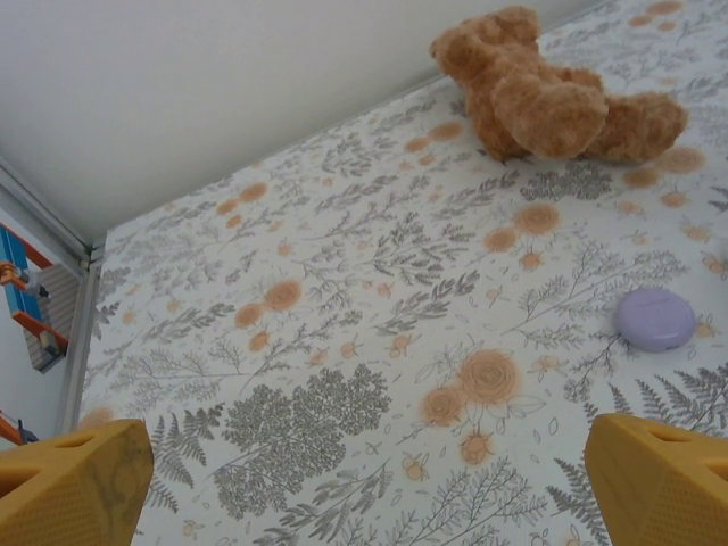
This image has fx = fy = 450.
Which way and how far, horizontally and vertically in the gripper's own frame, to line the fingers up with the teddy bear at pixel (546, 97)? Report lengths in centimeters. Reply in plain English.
The gripper should go 15.4 centimeters right and 4.5 centimeters up.

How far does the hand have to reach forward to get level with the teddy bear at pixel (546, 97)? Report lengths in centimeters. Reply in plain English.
33.8 centimeters from the fingertips.

